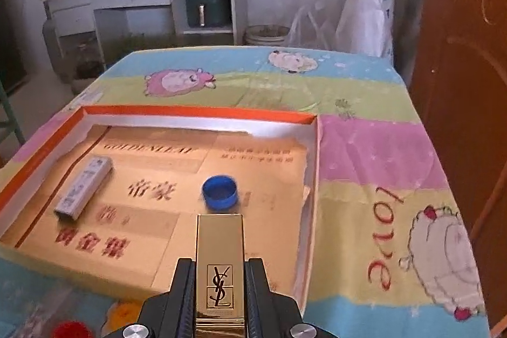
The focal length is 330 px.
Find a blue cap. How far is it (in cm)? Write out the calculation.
Pixel: (221, 188)
Edges: (203, 195), (236, 191)
Apparent size = √((236 − 203)² + (195 − 191)²) = 33 px
Real size ≈ 2.9 cm
Depth = focal length × real size ÷ apparent size = 330 × 2.9 ÷ 33 = 29.0 cm
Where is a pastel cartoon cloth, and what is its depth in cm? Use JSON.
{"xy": [395, 274], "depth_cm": 22.6}
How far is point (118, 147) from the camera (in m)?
0.378
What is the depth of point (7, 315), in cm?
21.8
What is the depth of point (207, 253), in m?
0.117
